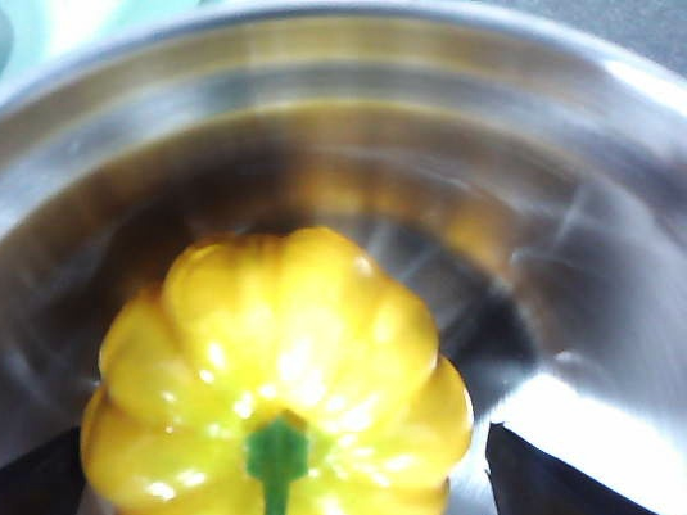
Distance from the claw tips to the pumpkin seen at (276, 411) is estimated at 3 cm.
